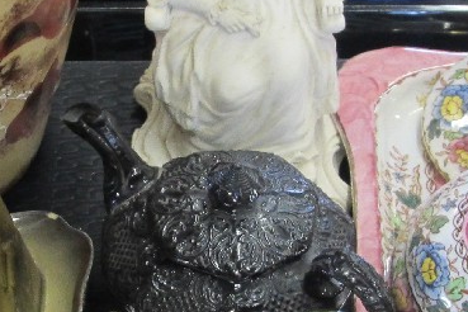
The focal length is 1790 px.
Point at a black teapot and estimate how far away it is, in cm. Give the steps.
Position in the image: (222, 244)
Edges: (64, 119), (393, 311)
Span in the image = √((393 − 64)² + (311 − 119)²) = 381 px
Actual span ≈ 15.2 cm
Distance = focal length × actual span ÷ span in the image = 1790 × 15.2 ÷ 381 = 71.4 cm
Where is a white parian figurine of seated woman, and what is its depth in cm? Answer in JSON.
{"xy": [249, 13], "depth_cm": 75.2}
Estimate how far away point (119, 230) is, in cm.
73.2
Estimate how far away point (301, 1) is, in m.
0.761
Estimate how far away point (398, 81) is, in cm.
83.7
